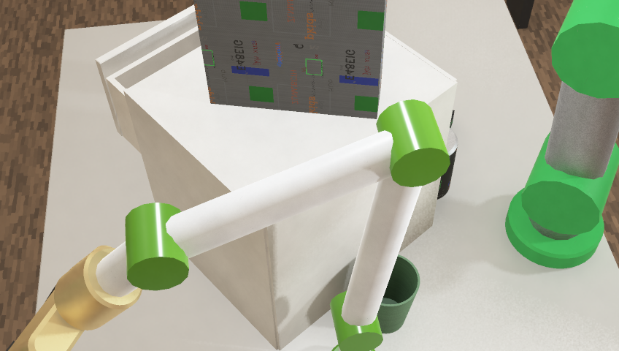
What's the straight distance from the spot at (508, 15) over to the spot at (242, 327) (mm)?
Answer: 807mm
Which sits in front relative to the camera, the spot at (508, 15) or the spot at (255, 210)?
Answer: the spot at (255, 210)
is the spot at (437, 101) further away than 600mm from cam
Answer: yes
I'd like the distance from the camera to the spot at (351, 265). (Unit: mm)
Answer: 1097mm
